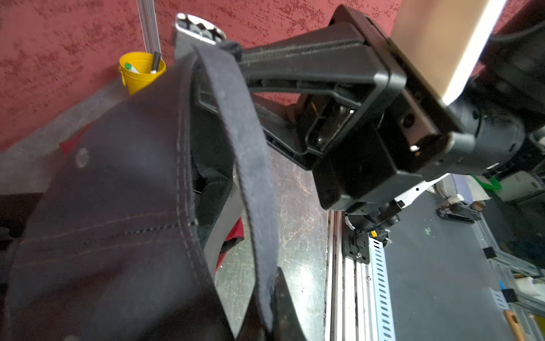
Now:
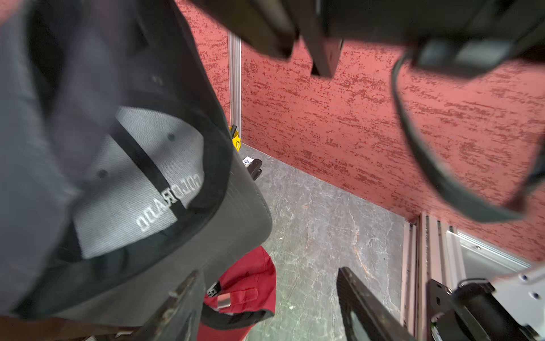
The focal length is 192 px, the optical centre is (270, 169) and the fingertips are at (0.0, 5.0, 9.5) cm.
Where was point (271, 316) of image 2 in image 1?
[242, 240]
